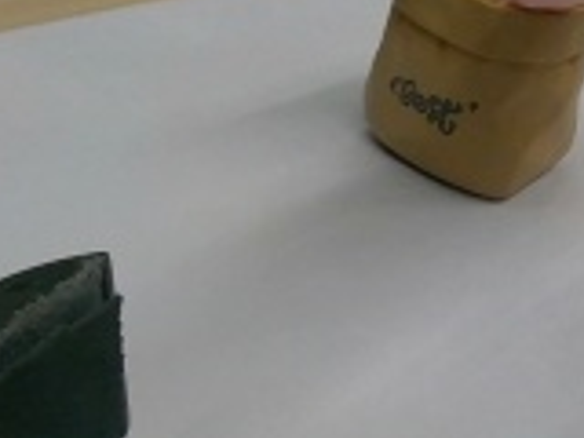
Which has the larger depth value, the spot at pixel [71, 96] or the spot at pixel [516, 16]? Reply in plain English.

It would be the spot at pixel [71, 96].

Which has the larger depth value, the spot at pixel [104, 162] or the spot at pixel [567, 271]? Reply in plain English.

It would be the spot at pixel [104, 162].

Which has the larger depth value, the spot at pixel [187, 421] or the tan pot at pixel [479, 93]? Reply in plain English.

It would be the tan pot at pixel [479, 93].

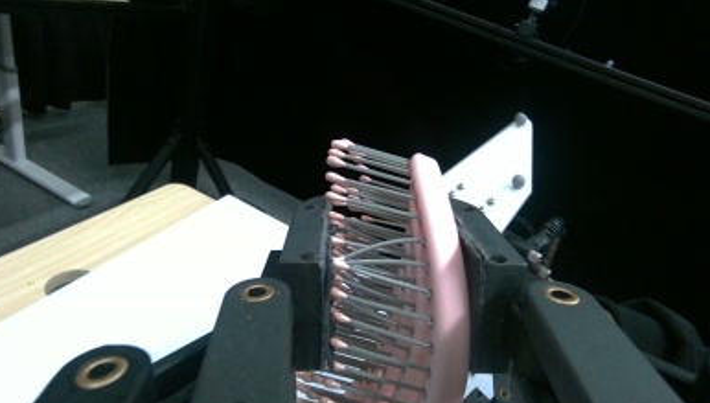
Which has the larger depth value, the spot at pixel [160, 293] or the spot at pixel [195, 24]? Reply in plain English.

It would be the spot at pixel [195, 24].

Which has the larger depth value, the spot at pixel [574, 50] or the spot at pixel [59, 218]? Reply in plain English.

It would be the spot at pixel [59, 218].

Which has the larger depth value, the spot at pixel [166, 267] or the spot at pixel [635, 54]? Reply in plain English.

It would be the spot at pixel [635, 54].

